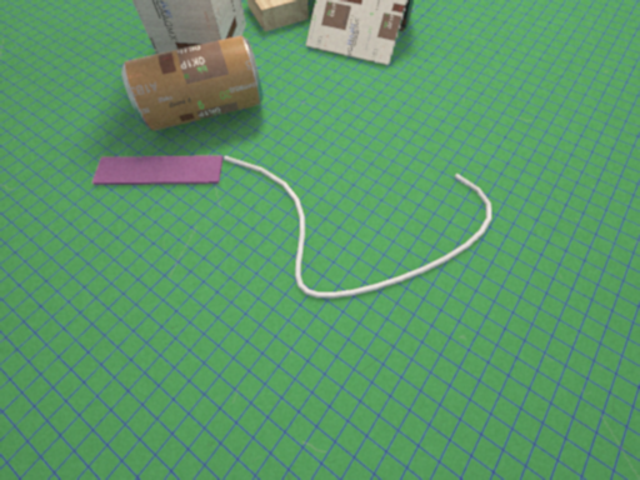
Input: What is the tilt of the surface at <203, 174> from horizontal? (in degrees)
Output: ~0 deg
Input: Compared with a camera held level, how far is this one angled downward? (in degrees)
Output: ~62 deg
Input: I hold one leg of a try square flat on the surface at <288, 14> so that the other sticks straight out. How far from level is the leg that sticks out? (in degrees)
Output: ~0 deg
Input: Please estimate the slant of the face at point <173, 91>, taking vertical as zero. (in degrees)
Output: ~33 deg
